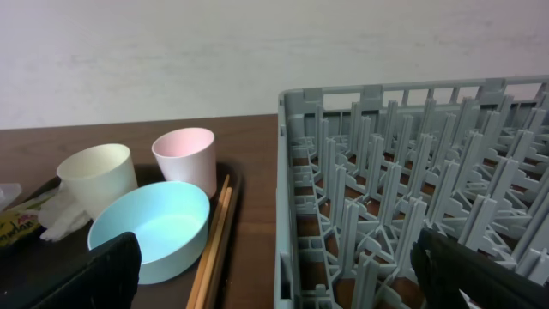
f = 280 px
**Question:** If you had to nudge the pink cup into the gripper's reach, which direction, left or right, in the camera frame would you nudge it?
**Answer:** Right

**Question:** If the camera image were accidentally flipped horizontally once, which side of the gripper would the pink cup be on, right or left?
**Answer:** Right

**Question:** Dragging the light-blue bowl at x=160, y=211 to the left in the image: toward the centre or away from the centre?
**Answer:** Away from the centre

